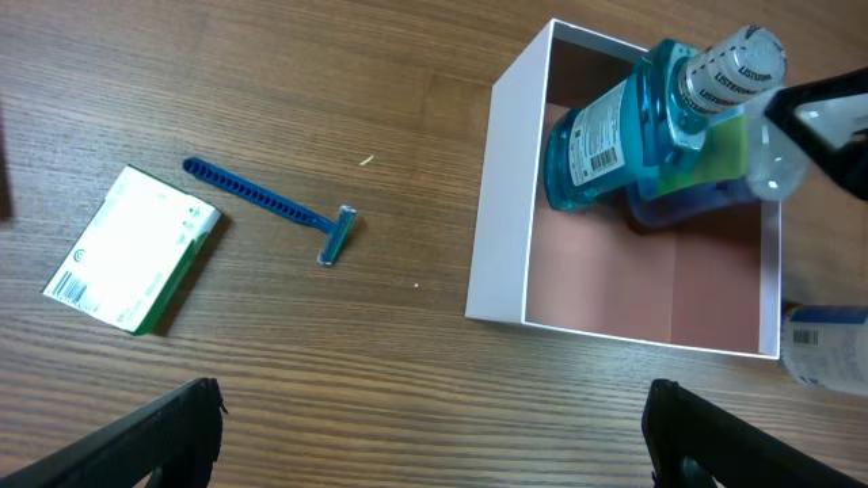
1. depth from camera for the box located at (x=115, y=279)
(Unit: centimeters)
25.1 centimeters
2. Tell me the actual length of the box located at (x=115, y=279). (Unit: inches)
3.4 inches
